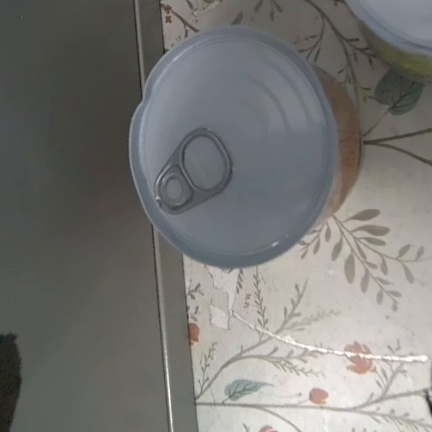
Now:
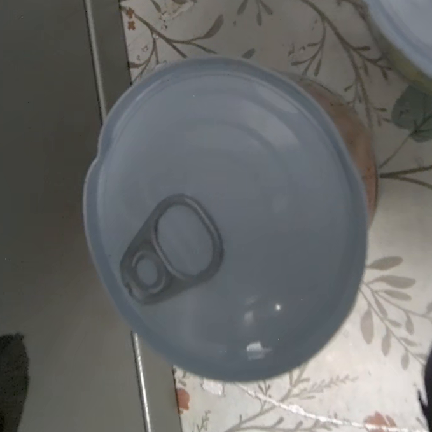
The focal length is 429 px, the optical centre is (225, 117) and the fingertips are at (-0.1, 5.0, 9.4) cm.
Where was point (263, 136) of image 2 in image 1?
[267, 87]
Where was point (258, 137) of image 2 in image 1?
[263, 87]
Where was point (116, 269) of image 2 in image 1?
[152, 187]
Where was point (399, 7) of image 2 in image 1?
out of view
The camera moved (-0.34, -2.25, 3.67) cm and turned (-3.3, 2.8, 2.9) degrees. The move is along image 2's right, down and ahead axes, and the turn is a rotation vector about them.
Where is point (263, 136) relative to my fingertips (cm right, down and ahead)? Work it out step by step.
In image 1: (267, 87)
Lens distortion: small
Without the rotation = (267, 87) rotated by (3.3, -2.8, -2.9) degrees = (244, 61)
Disparity in y = 61 − 136 = -75 px
Pixels from centre = 61 − 117 = -56 px
Depth = (focal length × move down − pixels from centre × move ahead) ÷ disparity = (429 × (-2.25) − (-56) × 3.67) ÷ (-75) = (-965.25 − (-205.52)) ÷ (-75) = -759.73 ÷ (-75) = 10.1 cm
Right of the camera = (x − centre x) × depth ÷ focal length = (263 − 225) × 10.1 ÷ 429 = 0.9 cm
Down from the camera = (y − centre y) × depth ÷ focal length = (136 − 117) × 10.1 ÷ 429 = 0.4 cm
From the fingertips = (right, down, depth) − fingertips = (0.9, 0.4, 10.1) − (-0.1, 5.0, 9.4) = (1.0, -4.6, 0.7) cm
Between the fingers? no
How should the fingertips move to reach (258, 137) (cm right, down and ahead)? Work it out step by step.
In image 1: (263, 87)
Lens distortion: small
Without the rotation = (263, 87) rotated by (3.3, -2.8, -2.9) degrees = (240, 61)
Disparity in y = 61 − 137 = -76 px
Pixels from centre = 61 − 117 = -56 px
Depth = (focal length × move down − pixels from centre × move ahead) ÷ disparity = (429 × (-2.25) − (-56) × 3.67) ÷ (-76) = (-965.25 − (-205.52)) ÷ (-76) = -759.73 ÷ (-76) = 10.0 cm
Right of the camera = (x − centre x) × depth ÷ focal length = (258 − 225) × 10.0 ÷ 429 = 0.8 cm
Down from the camera = (y − centre y) × depth ÷ focal length = (137 − 117) × 10.0 ÷ 429 = 0.5 cm
From the fingertips = (right, down, depth) − fingertips = (0.8, 0.5, 10.0) − (-0.1, 5.0, 9.4) = (0.9, -4.5, 0.6) cm
Between the fingers? no
